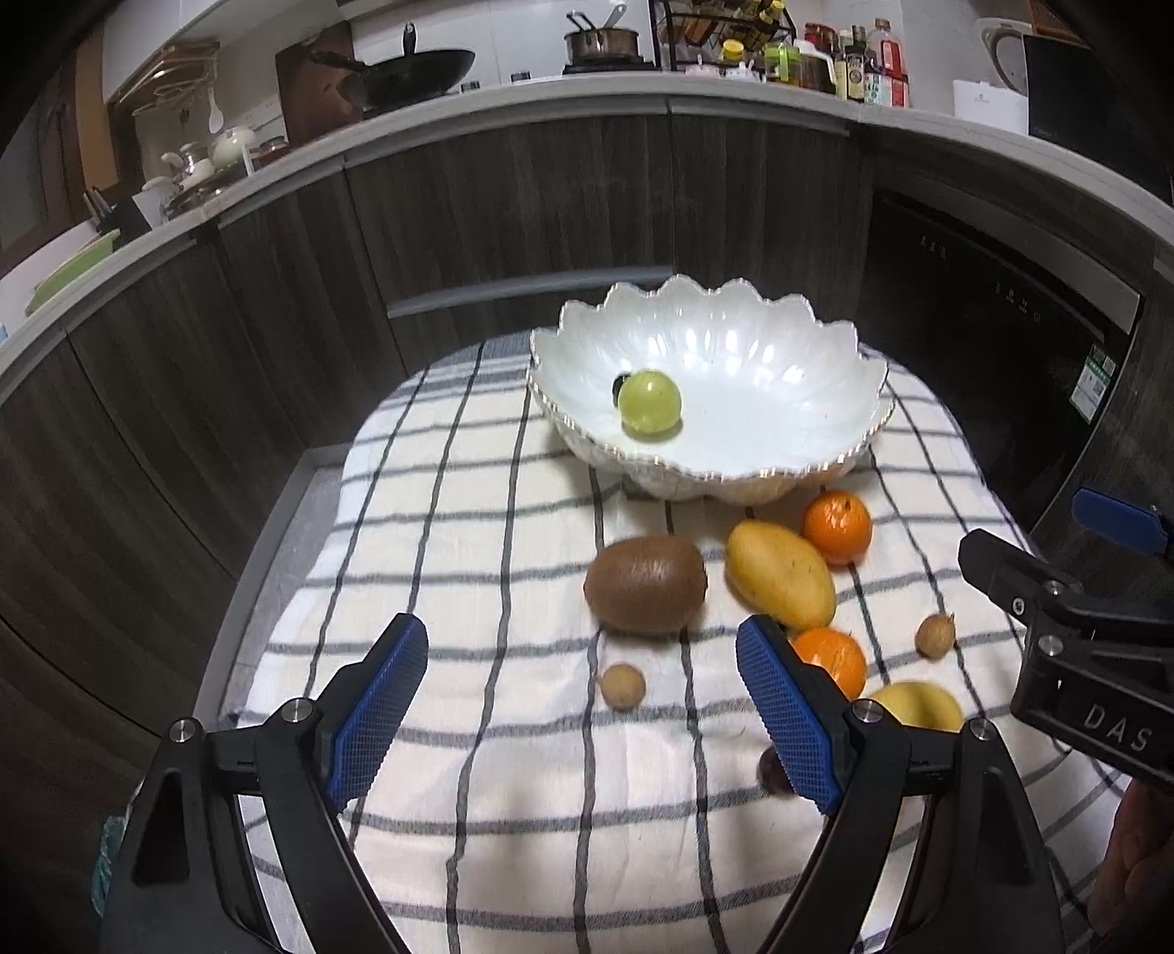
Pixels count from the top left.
Which side of centre, left or right, is the only one the part of the white scalloped bowl near (784, 402) is absent from?
A. left
B. right
A. left
A puck slides from the white scalloped bowl near (784, 402) horizontally toward the left border of the image. Will it go over the image's central vertical line?
A. yes
B. no
A. yes
